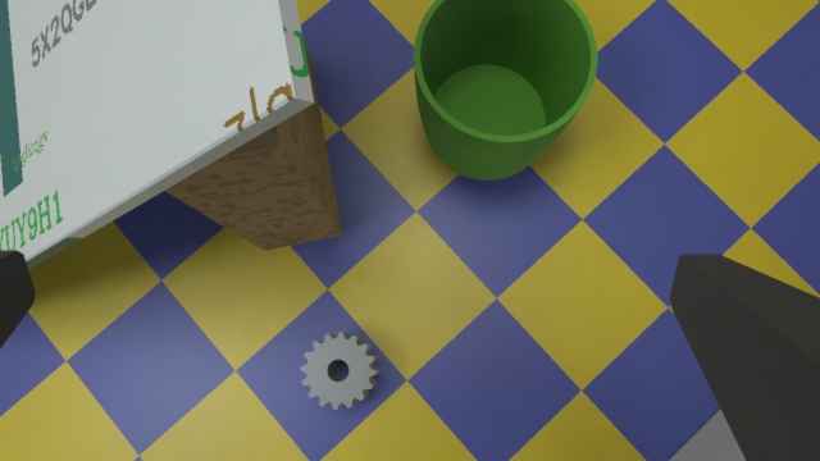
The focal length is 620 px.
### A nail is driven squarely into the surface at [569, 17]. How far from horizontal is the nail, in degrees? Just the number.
1

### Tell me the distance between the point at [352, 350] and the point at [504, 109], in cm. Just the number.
10.8

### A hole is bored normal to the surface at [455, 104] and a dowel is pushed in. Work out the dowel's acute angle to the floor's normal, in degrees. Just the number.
0

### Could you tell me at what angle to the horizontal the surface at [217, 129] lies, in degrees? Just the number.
39

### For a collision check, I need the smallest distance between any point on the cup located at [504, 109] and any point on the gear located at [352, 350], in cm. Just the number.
6.9

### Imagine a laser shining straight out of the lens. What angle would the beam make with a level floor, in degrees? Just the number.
79

